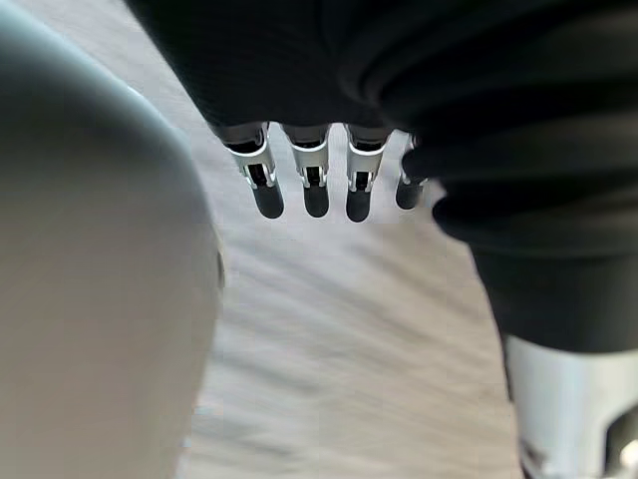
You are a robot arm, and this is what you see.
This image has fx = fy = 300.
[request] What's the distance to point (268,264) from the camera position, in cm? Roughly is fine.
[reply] 56 cm.
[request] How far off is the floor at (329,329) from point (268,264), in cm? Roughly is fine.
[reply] 18 cm.
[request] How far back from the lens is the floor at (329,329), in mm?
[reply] 594 mm.
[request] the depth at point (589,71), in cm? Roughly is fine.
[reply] 4 cm.
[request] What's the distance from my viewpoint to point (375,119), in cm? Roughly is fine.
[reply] 9 cm.
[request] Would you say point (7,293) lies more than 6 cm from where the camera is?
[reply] Yep.
